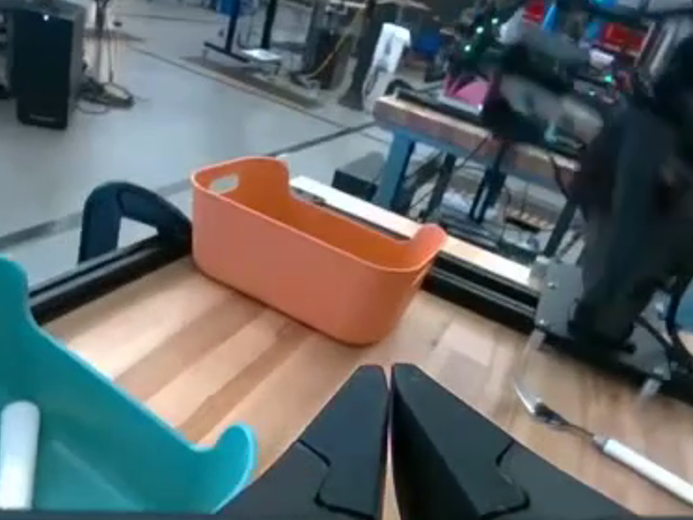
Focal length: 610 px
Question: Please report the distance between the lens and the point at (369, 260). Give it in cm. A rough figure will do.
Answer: roughly 58 cm

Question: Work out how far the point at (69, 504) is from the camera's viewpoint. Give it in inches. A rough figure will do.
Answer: roughly 11 in

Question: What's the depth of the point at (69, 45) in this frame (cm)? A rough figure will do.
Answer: roughly 315 cm

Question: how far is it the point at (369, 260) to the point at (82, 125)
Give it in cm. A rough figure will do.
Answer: roughly 327 cm

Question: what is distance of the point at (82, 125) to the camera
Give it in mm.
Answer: roughly 3390 mm

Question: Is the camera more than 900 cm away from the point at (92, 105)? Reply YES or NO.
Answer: NO

